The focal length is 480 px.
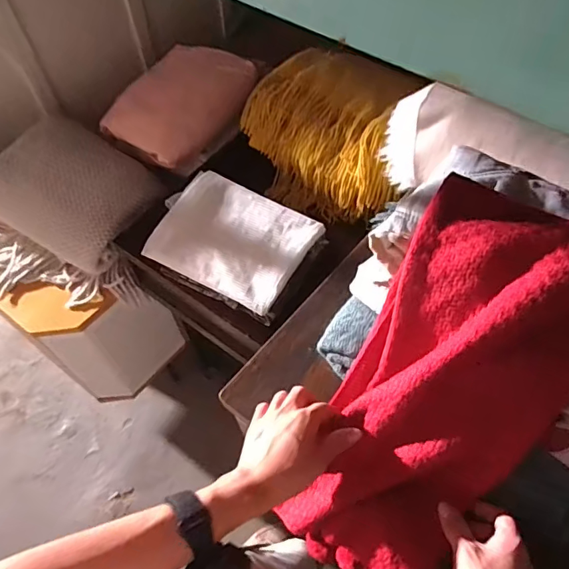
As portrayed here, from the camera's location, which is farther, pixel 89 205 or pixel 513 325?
pixel 89 205

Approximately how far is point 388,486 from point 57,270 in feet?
3.080

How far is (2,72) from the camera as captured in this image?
4.045 feet

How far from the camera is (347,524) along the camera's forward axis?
0.520 metres

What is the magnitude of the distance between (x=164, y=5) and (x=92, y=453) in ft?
4.727

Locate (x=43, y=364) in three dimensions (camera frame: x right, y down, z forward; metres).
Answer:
(-0.916, 0.309, 1.805)

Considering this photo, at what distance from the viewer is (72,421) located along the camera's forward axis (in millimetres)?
1651

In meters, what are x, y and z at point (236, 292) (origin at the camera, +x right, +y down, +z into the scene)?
(-0.082, 0.016, 0.813)

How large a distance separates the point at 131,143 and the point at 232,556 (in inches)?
40.12

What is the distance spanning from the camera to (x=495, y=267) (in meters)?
0.482

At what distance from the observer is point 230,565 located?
17.23 inches

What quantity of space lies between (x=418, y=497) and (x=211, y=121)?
101.4 centimetres

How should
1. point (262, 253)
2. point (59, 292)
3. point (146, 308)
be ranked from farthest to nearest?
1. point (146, 308)
2. point (59, 292)
3. point (262, 253)

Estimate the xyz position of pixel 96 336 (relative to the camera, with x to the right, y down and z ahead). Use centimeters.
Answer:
(-44.4, 12.6, 112.4)

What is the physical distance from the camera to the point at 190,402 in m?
1.604

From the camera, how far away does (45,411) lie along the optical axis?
5.549 ft

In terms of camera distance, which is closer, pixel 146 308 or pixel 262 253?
pixel 262 253

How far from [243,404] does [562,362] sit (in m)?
0.381

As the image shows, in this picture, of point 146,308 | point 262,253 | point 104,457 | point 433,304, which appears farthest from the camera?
point 104,457

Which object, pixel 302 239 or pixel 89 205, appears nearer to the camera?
pixel 302 239

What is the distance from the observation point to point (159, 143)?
3.908 feet

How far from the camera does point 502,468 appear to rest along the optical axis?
19.14 inches

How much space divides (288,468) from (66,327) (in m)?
0.793
